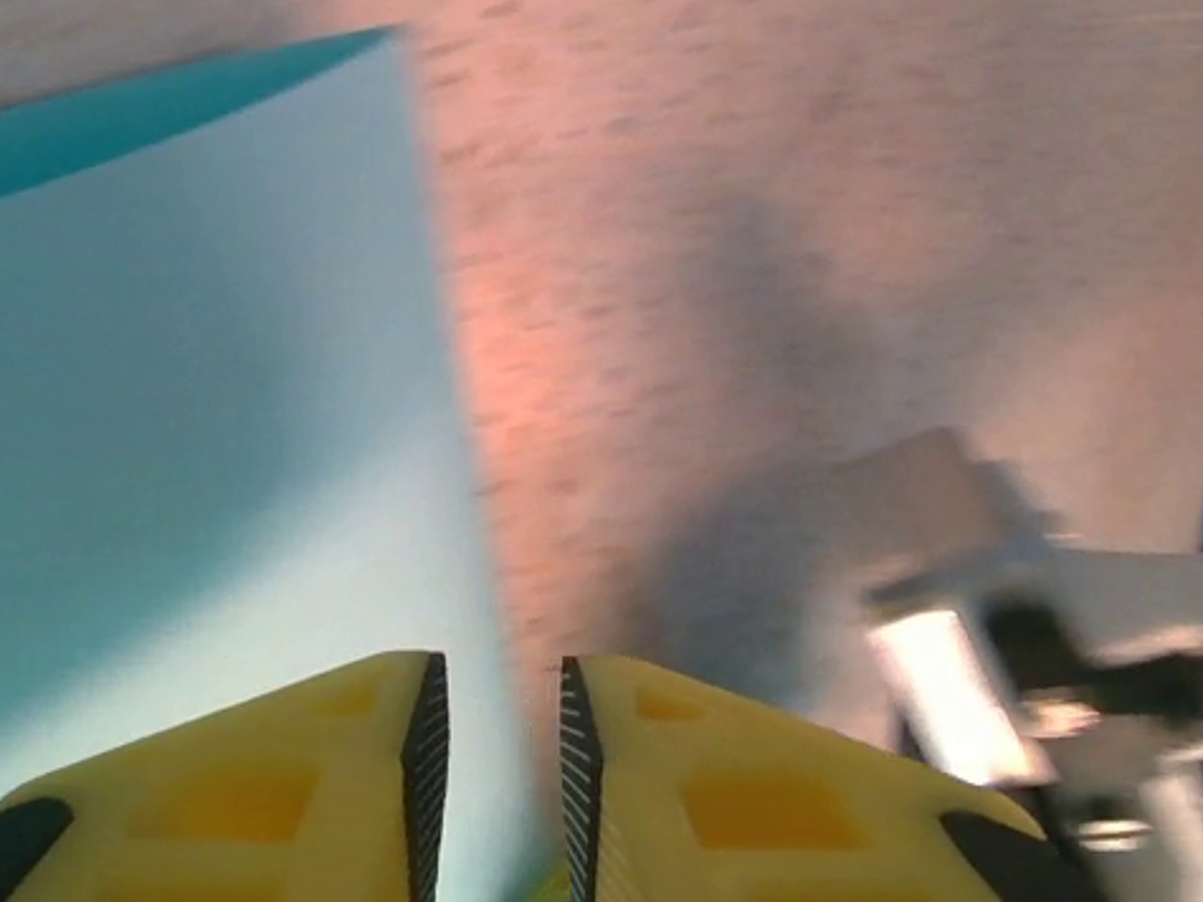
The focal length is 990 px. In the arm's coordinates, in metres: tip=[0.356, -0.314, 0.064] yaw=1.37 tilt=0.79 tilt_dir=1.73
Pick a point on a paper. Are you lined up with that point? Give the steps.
Paper: at (77, 452)
Spot straight below the gripper: (234, 531)
Error right in the picture ≈ -0.020 m
Error up in the picture ≈ 0.016 m
Picture right, in the arm's axes = (cos(yaw), sin(yaw)) = (cos(1.37), sin(1.37)) = (0.199, 0.980)
Picture up, in the arm's axes = (-sin(yaw), cos(yaw)) = (-0.980, 0.199)
Move = error right × picture right + error up × picture up = -0.020 × (0.199, 0.980) + 0.016 × (-0.980, 0.199) = (-0.020, -0.016) m
Target = tip + move = (0.356, -0.314) + (-0.020, -0.016) = (0.336, -0.330) m
Length of the move = √((-0.020)² + (-0.016)²) = 0.026 m
Lined up (within 0.02 m)? 0.026 ≥ 0.02, so no
